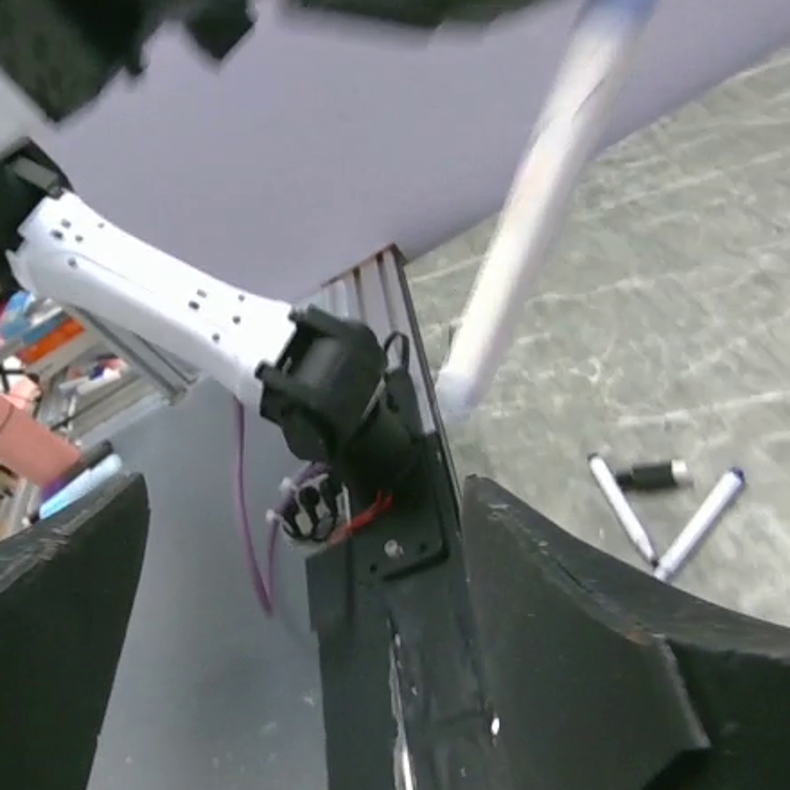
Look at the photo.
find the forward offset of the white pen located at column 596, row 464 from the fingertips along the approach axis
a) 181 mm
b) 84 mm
a
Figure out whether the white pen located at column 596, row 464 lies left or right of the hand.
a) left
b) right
b
